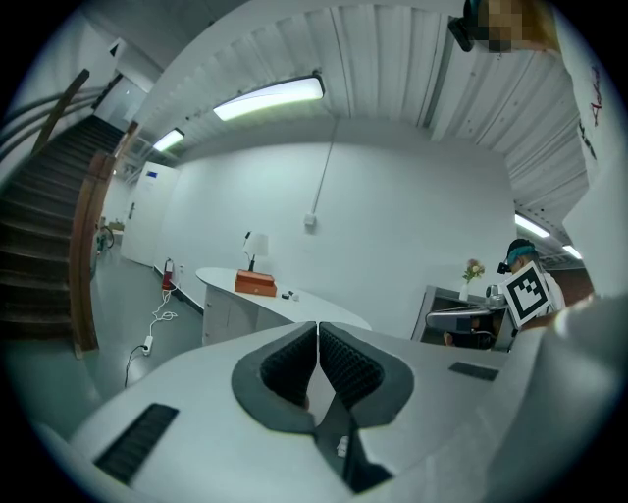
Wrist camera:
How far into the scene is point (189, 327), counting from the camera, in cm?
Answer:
about 119.7 centimetres
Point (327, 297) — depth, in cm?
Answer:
about 113.5 centimetres
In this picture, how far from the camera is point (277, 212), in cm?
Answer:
about 136.4 centimetres
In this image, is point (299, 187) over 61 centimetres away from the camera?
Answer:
yes
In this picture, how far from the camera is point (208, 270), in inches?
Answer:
about 36.8 inches
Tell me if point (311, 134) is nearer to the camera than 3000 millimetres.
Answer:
yes
